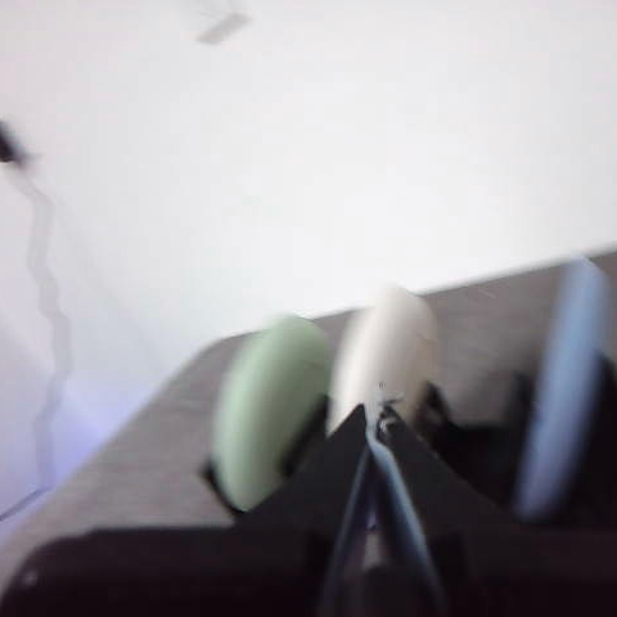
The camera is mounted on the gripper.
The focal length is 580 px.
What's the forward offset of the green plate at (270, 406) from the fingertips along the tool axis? 35.6 centimeters.
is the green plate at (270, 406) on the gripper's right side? No.
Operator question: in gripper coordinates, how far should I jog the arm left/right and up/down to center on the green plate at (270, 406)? 9.7 centimeters left; 21.1 centimeters down.
